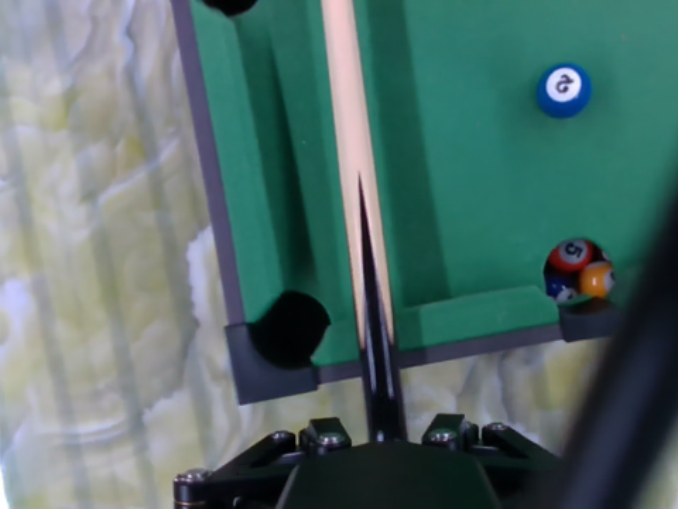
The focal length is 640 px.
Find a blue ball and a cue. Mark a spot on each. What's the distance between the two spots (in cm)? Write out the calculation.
Blue ball: at (565, 86), depth ≈ 28.7 cm
Cue: at (372, 290), depth ≈ 28.5 cm
Difference across the image ≈ 12.6 cm
Depth difference = 28.7 − 28.5 = 0.2 cm
Straight-line distance = √(difference across the image² + depth difference²) = √(12.6² + 0.2²) = 12.6 cm
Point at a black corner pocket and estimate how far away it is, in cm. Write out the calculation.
Position in the image: (290, 330)
Edges: (266, 358), (320, 304)
Size in pixels = √((320 − 266)² + (358 − 304)²) = 76 px
Physical size ≈ 3.8 cm
Distance from the camera = focal length × physical size / size in pixels = 640 × 3.8 / 76 = 32.0 cm
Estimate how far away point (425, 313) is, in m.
0.300
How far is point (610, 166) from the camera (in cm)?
31.1
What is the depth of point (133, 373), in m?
0.374
